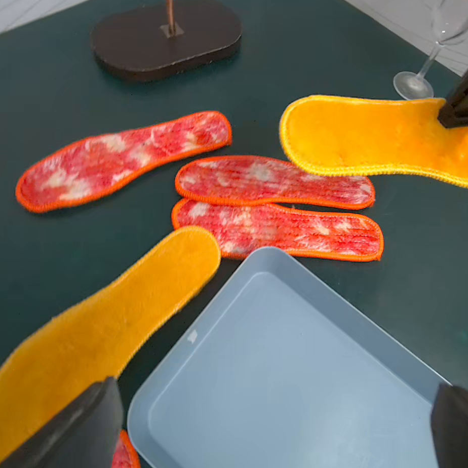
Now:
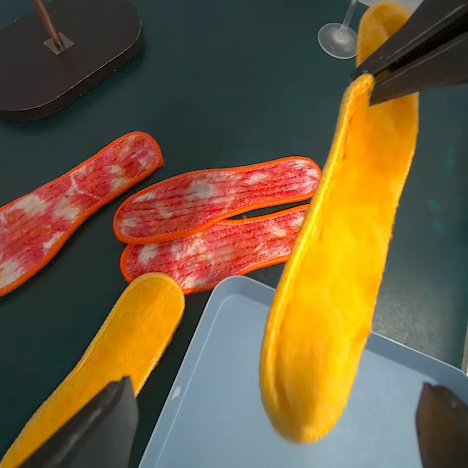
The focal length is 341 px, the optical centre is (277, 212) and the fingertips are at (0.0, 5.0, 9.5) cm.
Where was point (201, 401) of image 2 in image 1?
[215, 356]
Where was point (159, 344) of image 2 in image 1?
[187, 292]
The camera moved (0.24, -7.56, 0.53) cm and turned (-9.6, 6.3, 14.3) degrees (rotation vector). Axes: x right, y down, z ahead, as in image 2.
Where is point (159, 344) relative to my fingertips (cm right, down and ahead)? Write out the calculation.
In image 1: (187, 292)
Lens distortion: small
Corrected for the turn = (187, 292) rotated by (9.6, -6.3, -14.3) degrees = (165, 260)
Disparity in y = 260 - 344 = -84 px
Pixels from centre = 260 - 212 = 48 px
Depth = (focal length · move down - pixels from centre · move ahead) / disparity = (341 · (-7.56) - 48 · 0.53) / (-84) = (-2577.96 - 25.44) / (-84) = -2603.4 / (-84) = 31.0 cm
Right of the camera ≈ -10.8 cm
Down from the camera ≈ 11.3 cm
Offset = (right, down, depth) - fingertips = (-10.8, 11.3, 31.0) - (0.0, 5.0, 9.5) = (-10.8, 6.3, 21.5) cm
Is that point where the fingertips would close? no
